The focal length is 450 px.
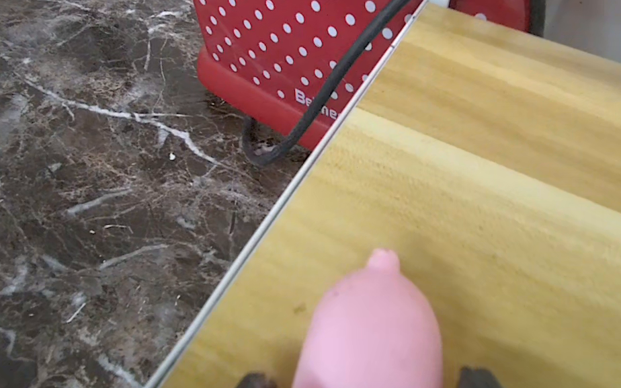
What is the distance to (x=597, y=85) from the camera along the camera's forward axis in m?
0.164

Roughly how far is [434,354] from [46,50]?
1.562 ft

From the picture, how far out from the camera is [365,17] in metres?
0.244

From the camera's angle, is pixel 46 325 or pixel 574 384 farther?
pixel 46 325

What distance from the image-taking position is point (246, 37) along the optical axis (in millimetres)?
322

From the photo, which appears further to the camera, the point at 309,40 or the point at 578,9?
the point at 578,9

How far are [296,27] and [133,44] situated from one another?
23.9 centimetres

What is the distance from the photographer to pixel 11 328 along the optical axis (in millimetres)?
297

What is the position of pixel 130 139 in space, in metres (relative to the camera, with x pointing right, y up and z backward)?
(-0.141, 0.044, -0.380)

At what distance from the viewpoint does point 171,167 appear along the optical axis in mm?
362

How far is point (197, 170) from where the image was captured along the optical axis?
360mm

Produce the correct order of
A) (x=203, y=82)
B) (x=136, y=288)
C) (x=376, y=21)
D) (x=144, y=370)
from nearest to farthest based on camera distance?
(x=376, y=21) < (x=144, y=370) < (x=136, y=288) < (x=203, y=82)

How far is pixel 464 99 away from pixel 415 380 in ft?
0.357

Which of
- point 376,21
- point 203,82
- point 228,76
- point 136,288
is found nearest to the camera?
point 376,21

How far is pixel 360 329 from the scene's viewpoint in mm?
89

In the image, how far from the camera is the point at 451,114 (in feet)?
0.518

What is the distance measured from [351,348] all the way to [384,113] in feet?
0.300

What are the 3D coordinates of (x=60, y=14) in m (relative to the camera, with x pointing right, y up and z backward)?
(-0.255, 0.176, -0.483)

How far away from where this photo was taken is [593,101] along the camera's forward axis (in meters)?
0.159

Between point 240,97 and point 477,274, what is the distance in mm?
280

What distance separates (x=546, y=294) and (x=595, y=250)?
0.022 metres

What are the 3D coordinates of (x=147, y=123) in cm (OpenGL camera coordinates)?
(-13.2, 5.7, -39.0)
